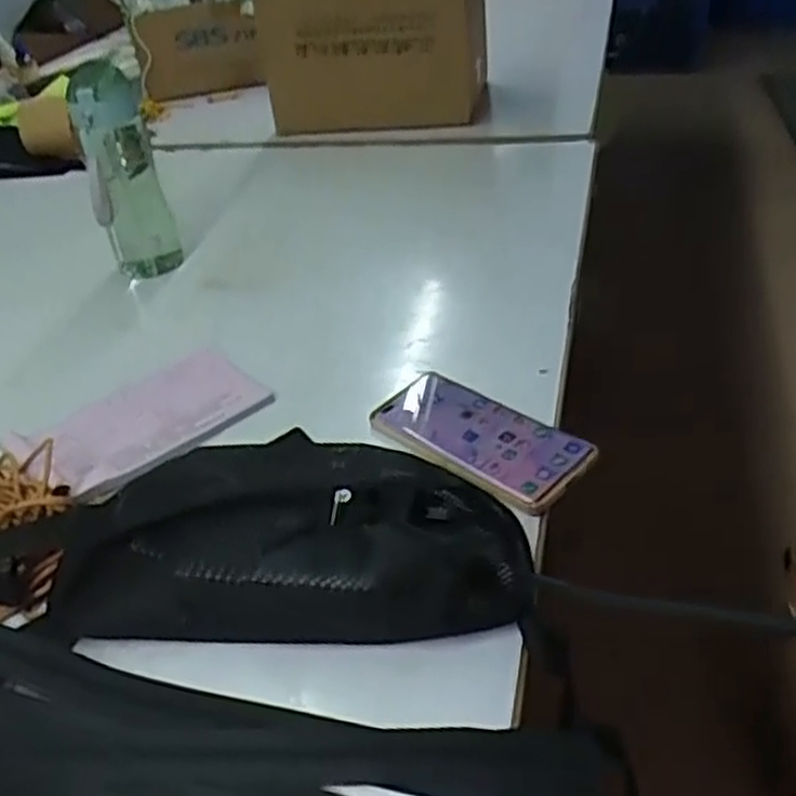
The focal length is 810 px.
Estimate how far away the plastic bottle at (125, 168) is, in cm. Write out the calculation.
Opposite edges: (94, 60), (150, 278)
True size parallel to the image plane ~ 23.3 cm
Apparent size = sqrt((150 - 94)**2 + (278 - 60)**2) = 225 px
Depth = focal length * true size / apparent size = 810 * 23.3 / 225 = 83.9 cm
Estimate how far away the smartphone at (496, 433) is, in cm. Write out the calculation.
Opposite edges: (386, 400), (570, 482)
True size parallel to the image plane ~ 15.1 cm
Apparent size = sqrt((570 - 386)**2 + (482 - 400)**2) = 201 px
Depth = focal length * true size / apparent size = 810 * 15.1 / 201 = 60.9 cm
